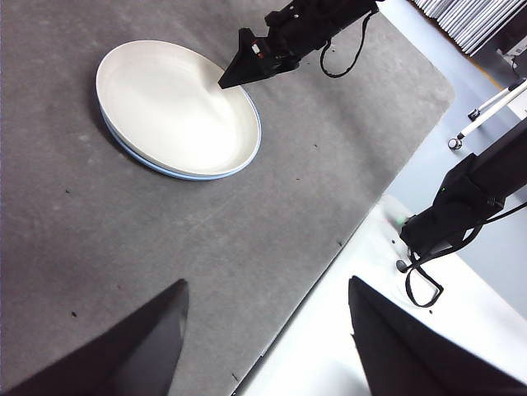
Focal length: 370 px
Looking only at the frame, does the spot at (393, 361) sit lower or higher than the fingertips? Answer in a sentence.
The spot at (393, 361) is lower in the frame.
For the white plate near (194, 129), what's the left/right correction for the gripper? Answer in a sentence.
The left/right displacement of the white plate near (194, 129) relative to the tool tip is 9.8 cm to the left.
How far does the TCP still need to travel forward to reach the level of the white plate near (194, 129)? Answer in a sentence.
Only counting the approach direction, the white plate near (194, 129) is forward of the fingertip plane by 38.0 cm.
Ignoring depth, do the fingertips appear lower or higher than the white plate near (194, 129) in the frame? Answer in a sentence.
The fingertips are lower in the frame.
